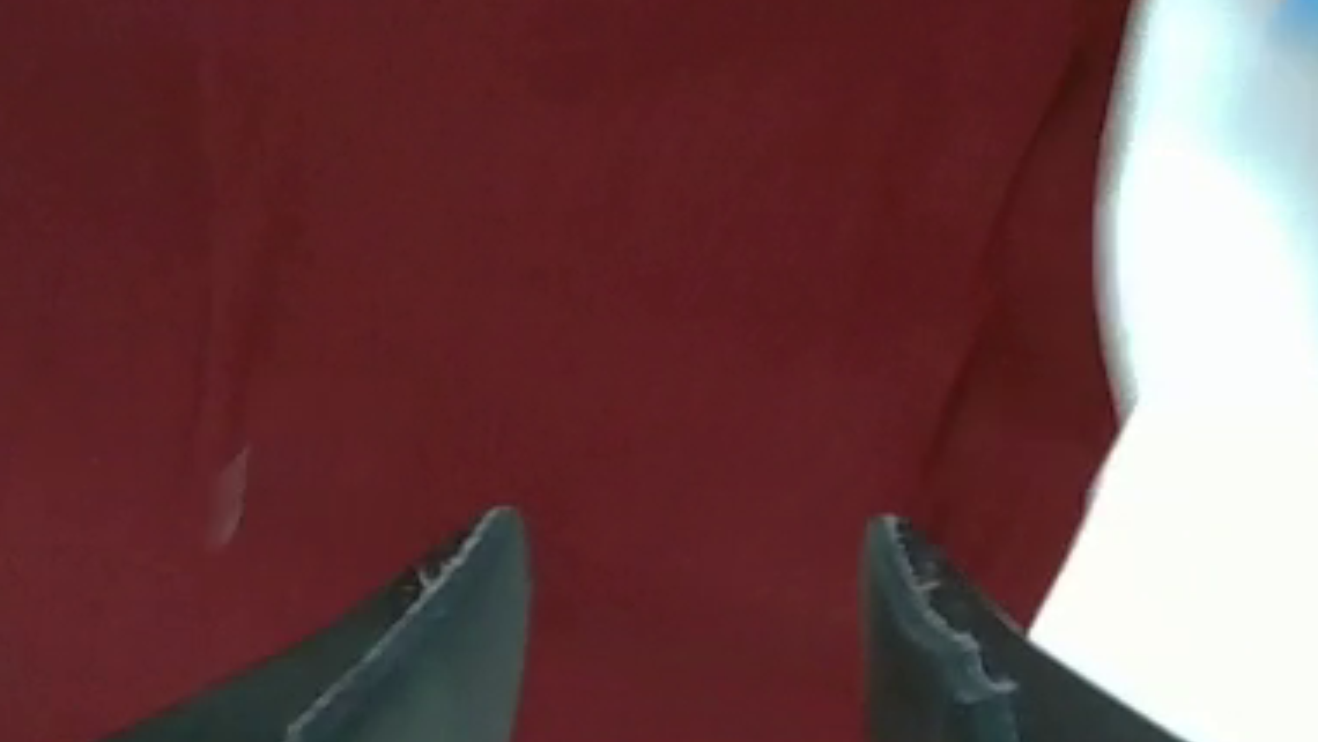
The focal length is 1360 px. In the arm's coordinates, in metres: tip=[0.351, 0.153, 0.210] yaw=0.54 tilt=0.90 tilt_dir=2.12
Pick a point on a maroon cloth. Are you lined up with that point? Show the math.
Maroon cloth: pixel (254, 119)
Going straight down, the gripper lands at: (733, 475)
Gap right in the picture ≈ -0.121 m
Gap up in the picture ≈ 0.088 m
Picture right, in the arm's axes = (cos(yaw), sin(yaw)) = (cos(0.54), sin(0.54)) = (0.858, 0.514)
Picture up, in the arm's axes = (-sin(yaw), cos(yaw)) = (-0.514, 0.858)
Move = gap right × picture right + gap up × picture up = -0.121 × (0.858, 0.514) + 0.088 × (-0.514, 0.858) = (-0.149, 0.013) m
Goal = tip + move = (0.351, 0.153) + (-0.149, 0.013) = (0.202, 0.166) m
Length of the move = √((-0.149)² + 0.013²) = 0.150 m
Lined up (within 0.02 m)? 0.150 ≥ 0.02, so no
